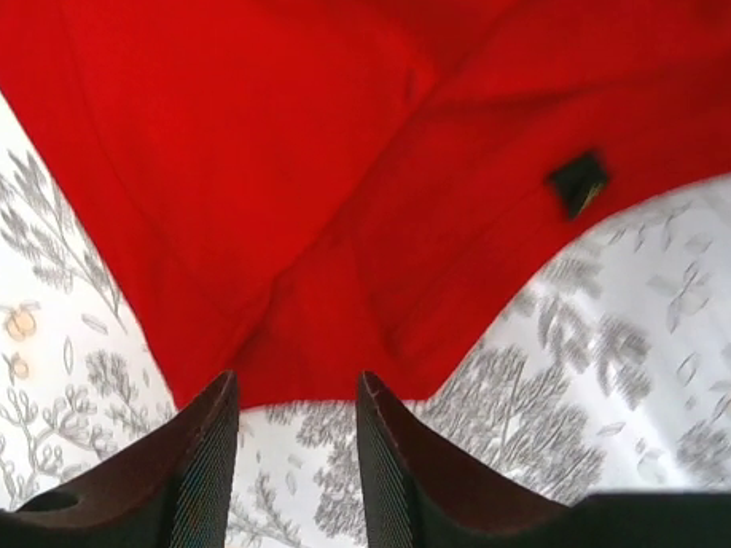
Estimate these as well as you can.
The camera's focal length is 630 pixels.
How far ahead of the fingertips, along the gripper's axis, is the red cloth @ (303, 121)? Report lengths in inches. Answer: 3.5 inches
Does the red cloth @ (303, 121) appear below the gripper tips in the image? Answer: no
